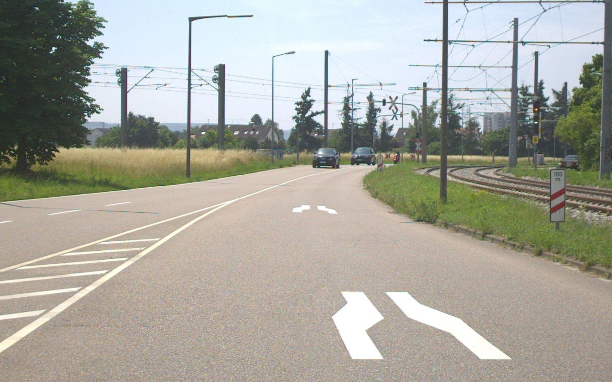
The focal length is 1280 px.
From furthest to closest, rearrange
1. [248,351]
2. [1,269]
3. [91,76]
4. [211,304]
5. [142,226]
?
1. [91,76]
2. [142,226]
3. [1,269]
4. [211,304]
5. [248,351]

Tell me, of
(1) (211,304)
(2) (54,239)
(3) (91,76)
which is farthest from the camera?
(3) (91,76)

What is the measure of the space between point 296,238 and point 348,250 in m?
3.16

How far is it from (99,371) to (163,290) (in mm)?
5608

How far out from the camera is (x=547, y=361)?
10.1 metres

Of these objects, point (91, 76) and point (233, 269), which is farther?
point (91, 76)

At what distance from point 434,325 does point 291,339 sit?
1778mm

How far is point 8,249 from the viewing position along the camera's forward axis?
67.3 feet

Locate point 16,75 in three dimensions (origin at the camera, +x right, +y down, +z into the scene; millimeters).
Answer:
(-12515, -4978, 55375)

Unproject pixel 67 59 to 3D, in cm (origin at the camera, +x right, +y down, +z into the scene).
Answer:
(-1023, -559, 5482)

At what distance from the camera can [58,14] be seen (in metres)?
52.7

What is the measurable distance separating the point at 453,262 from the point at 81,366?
415 inches

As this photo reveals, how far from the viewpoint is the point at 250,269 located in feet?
58.4

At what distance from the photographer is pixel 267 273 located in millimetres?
17175

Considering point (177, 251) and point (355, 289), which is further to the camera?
point (177, 251)

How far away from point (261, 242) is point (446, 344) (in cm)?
1261

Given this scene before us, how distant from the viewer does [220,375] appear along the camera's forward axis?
9173 millimetres

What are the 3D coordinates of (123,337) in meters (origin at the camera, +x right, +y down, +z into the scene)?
(-1.57, 1.25, 11.00)

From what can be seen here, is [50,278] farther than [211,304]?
Yes

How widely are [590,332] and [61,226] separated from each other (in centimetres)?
1626

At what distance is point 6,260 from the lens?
720 inches

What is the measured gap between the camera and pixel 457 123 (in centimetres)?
3689

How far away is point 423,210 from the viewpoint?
37203 mm
